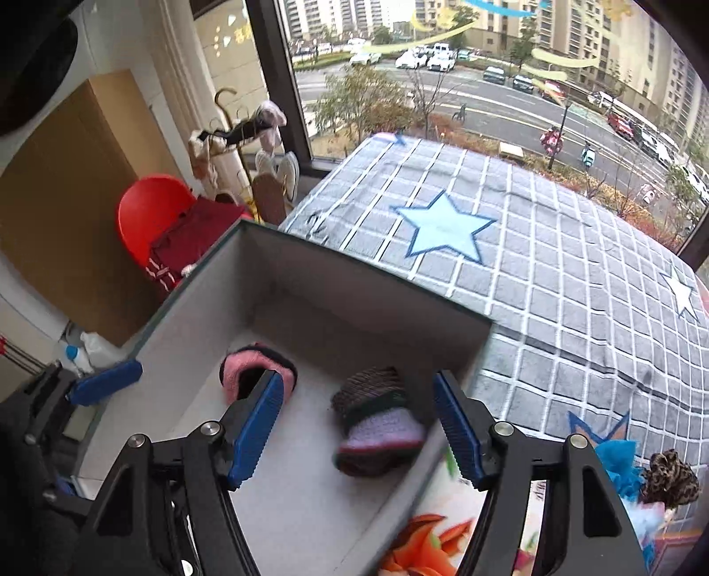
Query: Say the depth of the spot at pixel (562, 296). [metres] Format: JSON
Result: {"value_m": 0.248}
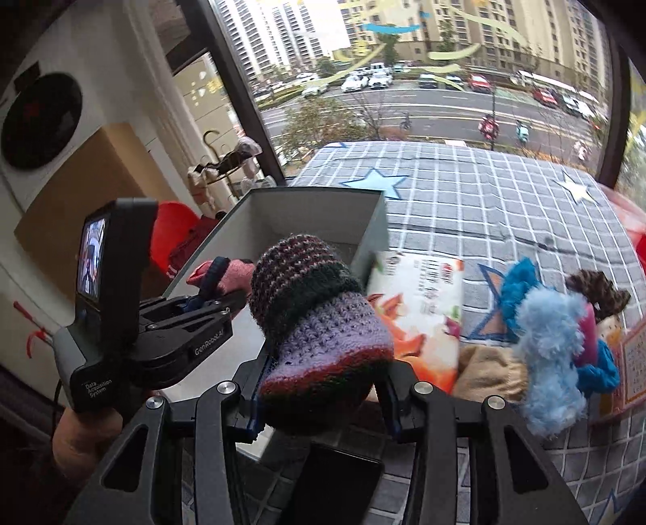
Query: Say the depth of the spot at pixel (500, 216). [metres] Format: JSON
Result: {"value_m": 0.322}
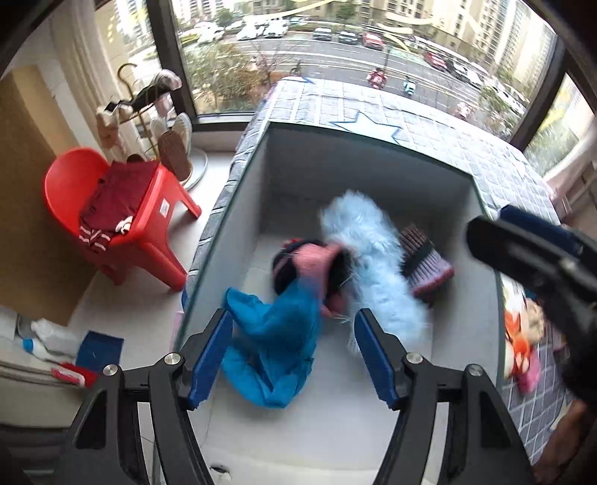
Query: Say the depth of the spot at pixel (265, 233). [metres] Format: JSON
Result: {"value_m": 0.238}
